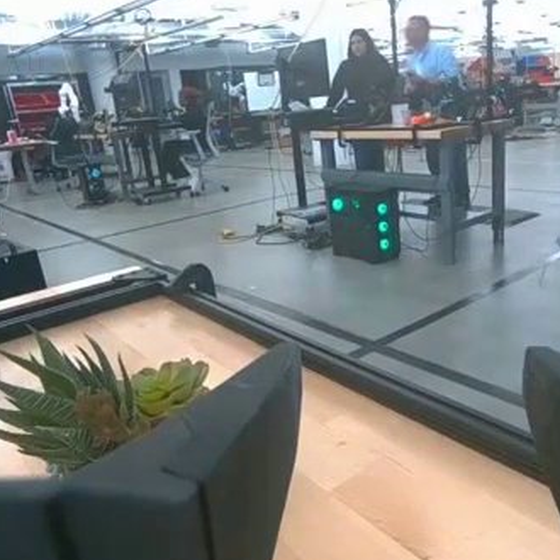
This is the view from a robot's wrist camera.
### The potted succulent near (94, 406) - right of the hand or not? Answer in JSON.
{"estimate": false}

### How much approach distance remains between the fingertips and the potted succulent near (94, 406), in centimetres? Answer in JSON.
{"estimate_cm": 16.4}

